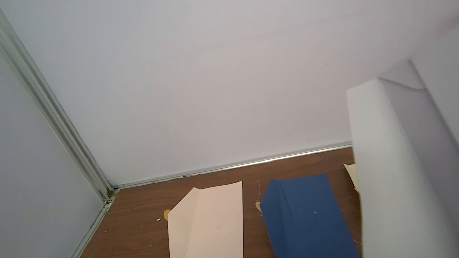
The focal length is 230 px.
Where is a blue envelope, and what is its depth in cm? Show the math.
Position in the image: (310, 238)
Endpoints: (271, 243), (342, 215)
Size in pixels = √((342 − 271)² + (243 − 215)²) = 76 px
Actual size ≈ 14.2 cm
Depth = focal length × actual size ÷ size in pixels = 230 × 14.2 ÷ 76 = 43.0 cm
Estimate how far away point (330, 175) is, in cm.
51.3
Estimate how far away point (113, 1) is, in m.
0.470
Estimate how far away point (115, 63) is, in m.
0.533
